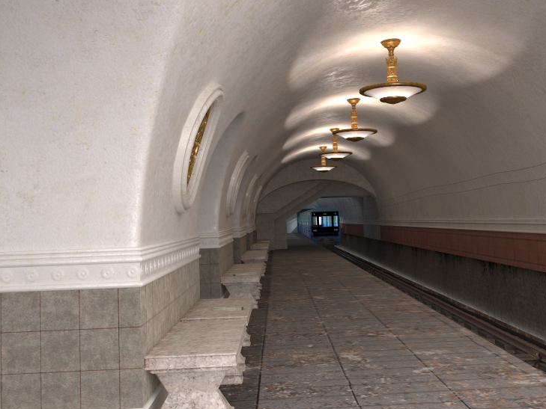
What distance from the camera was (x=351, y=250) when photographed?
42.6 m

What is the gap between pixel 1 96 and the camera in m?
4.25

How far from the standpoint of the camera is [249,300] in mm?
7316

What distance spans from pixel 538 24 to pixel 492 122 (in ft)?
13.9

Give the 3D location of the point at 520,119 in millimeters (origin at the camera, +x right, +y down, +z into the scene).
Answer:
(4101, -1415, 10777)

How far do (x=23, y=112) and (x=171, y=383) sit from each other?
79.6 inches

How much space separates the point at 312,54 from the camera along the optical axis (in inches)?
365

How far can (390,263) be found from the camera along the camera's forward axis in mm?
28028

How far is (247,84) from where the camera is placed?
779 cm

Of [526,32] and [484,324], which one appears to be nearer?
[526,32]

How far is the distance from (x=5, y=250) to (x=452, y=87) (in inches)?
361

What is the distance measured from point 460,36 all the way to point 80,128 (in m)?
6.50

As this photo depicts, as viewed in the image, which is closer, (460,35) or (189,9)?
(189,9)

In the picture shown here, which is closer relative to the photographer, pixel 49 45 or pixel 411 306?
pixel 49 45

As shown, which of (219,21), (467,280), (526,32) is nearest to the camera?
(219,21)

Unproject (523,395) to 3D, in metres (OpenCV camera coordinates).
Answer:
(1.88, 1.43, 4.94)

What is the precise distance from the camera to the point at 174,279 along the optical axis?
5.86 m

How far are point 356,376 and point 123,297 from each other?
234 cm

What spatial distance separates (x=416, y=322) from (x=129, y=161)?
207 inches

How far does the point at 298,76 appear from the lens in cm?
1027

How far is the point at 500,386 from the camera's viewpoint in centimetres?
520

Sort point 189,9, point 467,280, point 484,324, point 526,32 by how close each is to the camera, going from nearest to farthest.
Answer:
point 189,9, point 526,32, point 484,324, point 467,280

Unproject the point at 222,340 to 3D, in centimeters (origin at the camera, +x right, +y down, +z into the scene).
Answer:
(-37, 100, 496)
